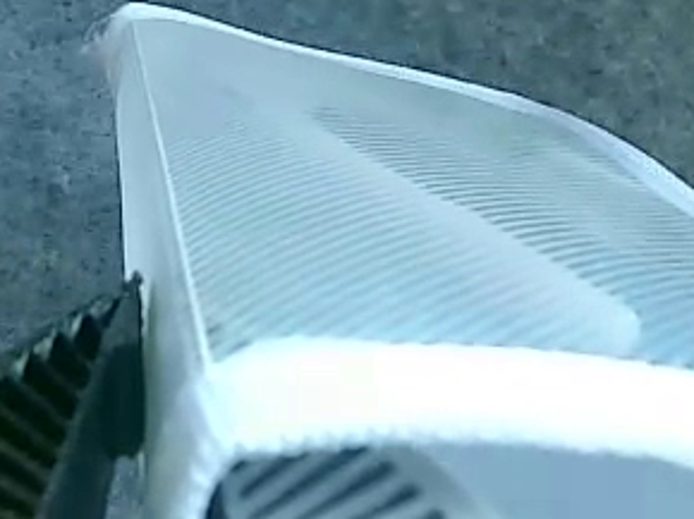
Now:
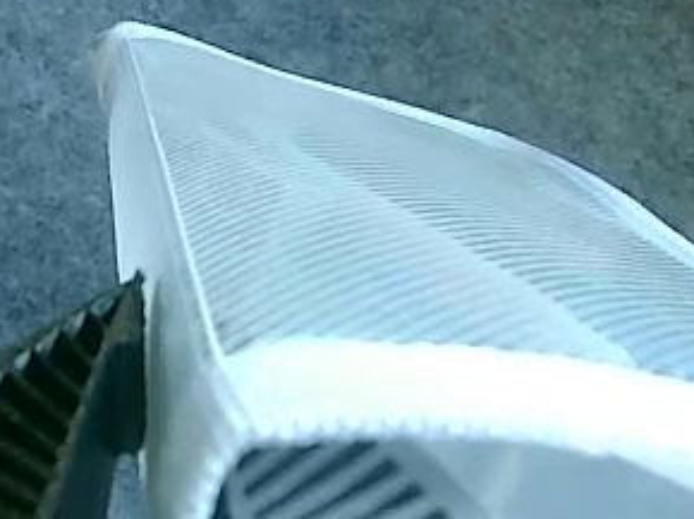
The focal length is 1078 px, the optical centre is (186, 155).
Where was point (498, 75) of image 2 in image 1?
out of view
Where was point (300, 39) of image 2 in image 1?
out of view
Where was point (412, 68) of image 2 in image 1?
out of view
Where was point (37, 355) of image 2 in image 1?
on the gripper
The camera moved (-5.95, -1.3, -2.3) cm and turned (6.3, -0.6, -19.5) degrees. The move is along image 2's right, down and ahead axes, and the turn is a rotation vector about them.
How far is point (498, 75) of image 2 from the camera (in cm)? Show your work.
Match in image 1: out of view, so can't triangulate
Depth: about 41.1 cm
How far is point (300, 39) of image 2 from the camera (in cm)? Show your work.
Match in image 1: out of view, so can't triangulate
Depth: about 40.4 cm
